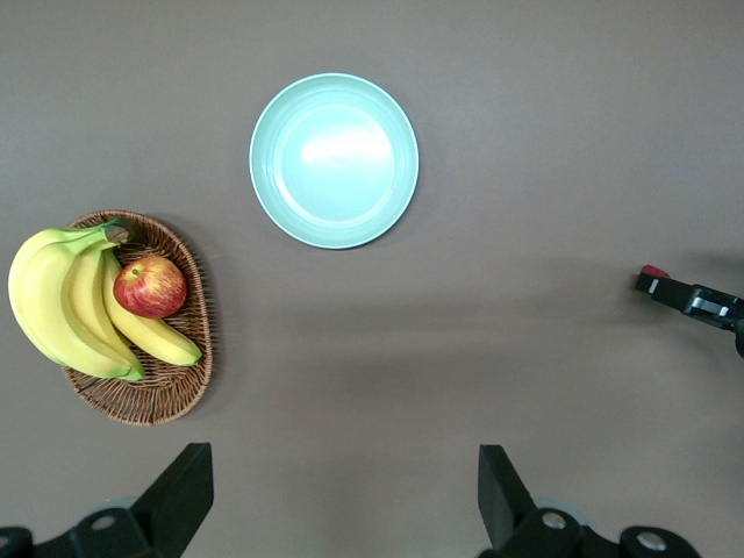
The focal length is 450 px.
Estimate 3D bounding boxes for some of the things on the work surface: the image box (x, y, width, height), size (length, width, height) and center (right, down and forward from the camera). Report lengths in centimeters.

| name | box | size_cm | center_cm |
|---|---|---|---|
| turquoise plate | [249, 73, 170, 176] | [19.6, 19.3, 1.9] | [-4.5, -13.7, 53.9] |

